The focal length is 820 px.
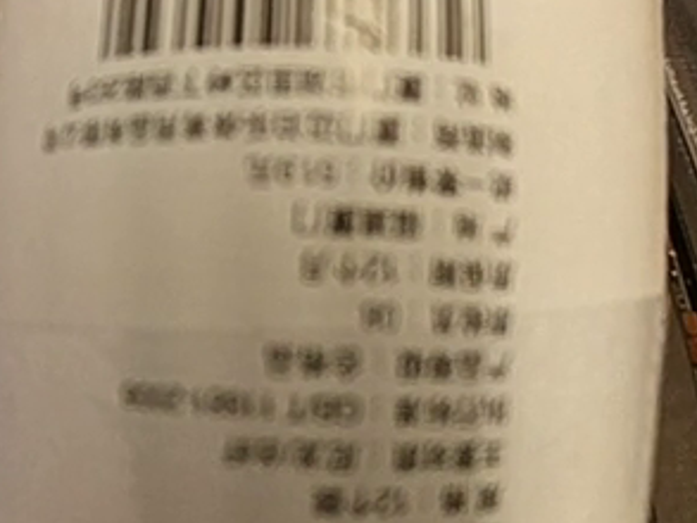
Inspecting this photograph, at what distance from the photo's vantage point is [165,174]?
44 mm

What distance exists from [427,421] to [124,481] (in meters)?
0.018

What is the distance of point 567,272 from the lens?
0.051 metres

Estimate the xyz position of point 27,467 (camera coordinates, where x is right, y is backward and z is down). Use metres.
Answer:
(-0.020, -0.046, 0.013)

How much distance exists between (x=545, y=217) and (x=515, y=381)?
0.010 meters

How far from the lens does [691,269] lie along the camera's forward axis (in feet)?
0.760

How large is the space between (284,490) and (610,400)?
0.024 meters

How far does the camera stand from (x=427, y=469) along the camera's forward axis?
47 mm

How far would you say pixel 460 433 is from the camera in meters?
0.047

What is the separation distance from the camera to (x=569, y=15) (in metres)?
0.051

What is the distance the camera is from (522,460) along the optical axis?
0.049 m

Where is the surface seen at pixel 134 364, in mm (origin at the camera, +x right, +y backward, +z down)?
(-12, -45, 6)

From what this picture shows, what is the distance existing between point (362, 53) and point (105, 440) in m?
0.027

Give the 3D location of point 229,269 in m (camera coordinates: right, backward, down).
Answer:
(-0.007, -0.045, 0.000)

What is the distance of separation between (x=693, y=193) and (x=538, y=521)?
0.706 feet

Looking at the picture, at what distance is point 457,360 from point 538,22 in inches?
0.85

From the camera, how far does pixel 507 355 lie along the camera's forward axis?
0.160 feet

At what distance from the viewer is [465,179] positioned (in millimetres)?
47
